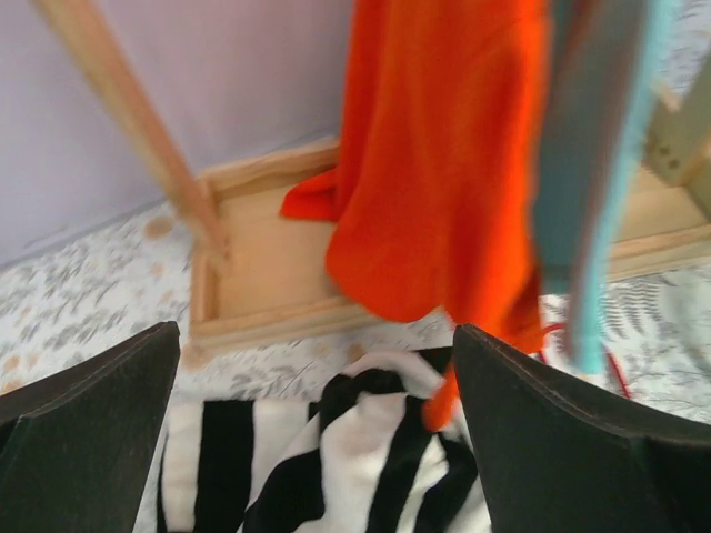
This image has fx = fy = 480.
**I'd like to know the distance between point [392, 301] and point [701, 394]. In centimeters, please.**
Around 29.3 centimeters.

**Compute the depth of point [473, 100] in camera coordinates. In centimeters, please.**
Around 19.2 centimeters.

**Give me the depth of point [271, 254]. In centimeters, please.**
Around 56.5 centimeters.

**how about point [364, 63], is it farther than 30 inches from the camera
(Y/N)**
N.

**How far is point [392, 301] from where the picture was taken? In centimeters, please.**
Around 38.0 centimeters.

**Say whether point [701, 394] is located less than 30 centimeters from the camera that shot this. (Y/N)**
N.

